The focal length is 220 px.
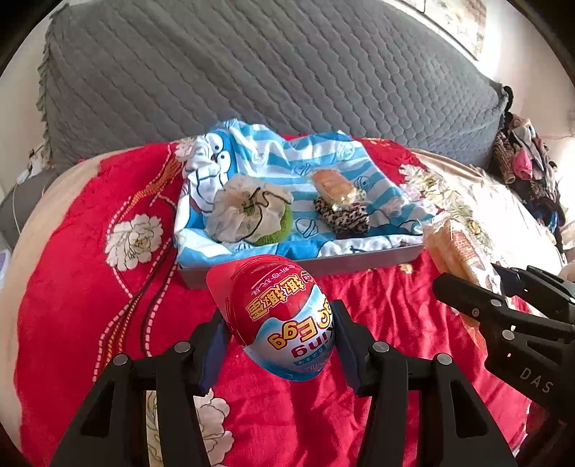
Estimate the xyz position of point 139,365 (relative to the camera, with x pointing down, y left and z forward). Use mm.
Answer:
(47, 57, 64)

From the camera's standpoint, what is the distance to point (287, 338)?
87mm

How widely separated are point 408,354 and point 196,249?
0.778 feet

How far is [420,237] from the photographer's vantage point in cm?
23.9

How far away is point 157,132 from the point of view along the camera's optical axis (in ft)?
1.513

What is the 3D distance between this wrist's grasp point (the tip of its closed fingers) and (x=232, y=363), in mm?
100

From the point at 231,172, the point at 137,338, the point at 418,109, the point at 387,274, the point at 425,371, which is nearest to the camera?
the point at 425,371

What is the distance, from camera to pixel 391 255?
248 millimetres

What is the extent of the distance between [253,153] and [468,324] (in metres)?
0.348

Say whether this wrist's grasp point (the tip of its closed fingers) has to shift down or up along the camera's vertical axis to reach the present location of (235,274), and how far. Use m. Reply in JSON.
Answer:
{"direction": "up", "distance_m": 0.022}

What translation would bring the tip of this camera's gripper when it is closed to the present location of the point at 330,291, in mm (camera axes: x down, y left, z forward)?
(15, -50, 106)

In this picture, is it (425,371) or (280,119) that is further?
(280,119)

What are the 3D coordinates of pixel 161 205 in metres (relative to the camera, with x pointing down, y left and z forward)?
(-0.061, 0.183, 0.290)

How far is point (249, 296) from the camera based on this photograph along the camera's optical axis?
3.67 inches

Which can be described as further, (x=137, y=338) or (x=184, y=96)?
(x=184, y=96)

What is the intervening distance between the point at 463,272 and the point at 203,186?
27.8 cm

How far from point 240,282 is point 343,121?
0.660m

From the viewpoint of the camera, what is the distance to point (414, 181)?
1.325 feet

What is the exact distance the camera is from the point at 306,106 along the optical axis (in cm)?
53.3

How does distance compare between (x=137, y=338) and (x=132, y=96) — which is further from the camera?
(x=132, y=96)

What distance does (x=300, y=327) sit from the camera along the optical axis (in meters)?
0.088

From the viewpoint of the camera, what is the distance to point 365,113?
58.2 cm

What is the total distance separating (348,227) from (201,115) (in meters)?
0.480

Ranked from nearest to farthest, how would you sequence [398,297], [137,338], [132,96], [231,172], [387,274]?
[137,338], [398,297], [387,274], [231,172], [132,96]

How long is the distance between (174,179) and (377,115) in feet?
2.099

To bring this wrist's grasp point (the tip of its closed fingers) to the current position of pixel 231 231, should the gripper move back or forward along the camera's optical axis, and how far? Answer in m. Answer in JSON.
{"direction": "forward", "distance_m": 0.092}

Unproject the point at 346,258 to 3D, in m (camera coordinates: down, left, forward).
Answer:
(0.013, -0.067, 0.233)
